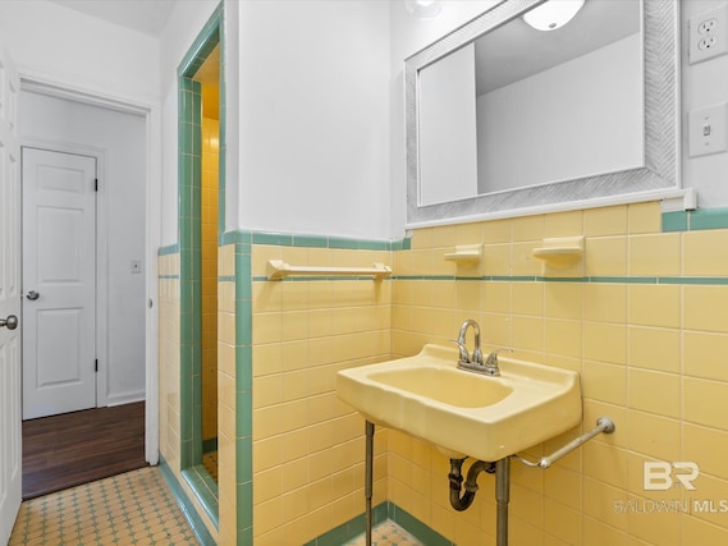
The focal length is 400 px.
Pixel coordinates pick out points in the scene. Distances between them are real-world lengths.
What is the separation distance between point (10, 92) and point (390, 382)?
6.60ft

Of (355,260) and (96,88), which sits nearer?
(355,260)

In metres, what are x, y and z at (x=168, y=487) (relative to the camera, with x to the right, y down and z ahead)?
(-1.00, 1.10, 2.02)

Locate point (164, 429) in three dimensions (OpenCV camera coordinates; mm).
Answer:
(-1109, 867, 2192)

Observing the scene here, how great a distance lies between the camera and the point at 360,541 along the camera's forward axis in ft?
5.26

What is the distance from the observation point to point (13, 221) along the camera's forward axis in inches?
67.2

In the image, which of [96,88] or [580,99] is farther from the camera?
[96,88]

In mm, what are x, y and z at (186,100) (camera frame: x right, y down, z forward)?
(-898, -872, 1994)

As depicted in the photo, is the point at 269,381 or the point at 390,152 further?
the point at 390,152

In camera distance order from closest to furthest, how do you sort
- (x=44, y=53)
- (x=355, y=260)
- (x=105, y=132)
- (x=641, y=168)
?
(x=641, y=168), (x=355, y=260), (x=44, y=53), (x=105, y=132)

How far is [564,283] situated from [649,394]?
1.13 feet

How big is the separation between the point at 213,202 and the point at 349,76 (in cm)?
120

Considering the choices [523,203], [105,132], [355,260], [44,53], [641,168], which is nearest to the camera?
[641,168]

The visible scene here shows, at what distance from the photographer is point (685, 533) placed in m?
0.95

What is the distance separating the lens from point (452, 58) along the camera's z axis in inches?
58.8

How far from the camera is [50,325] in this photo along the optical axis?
301 centimetres

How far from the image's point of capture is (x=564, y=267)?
116cm

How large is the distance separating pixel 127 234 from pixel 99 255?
26cm

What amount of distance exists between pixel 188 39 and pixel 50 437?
2611 millimetres

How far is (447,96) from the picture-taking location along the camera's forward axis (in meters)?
1.52

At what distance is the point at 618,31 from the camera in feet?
3.53

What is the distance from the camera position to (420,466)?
5.30 feet

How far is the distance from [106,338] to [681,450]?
12.0 feet
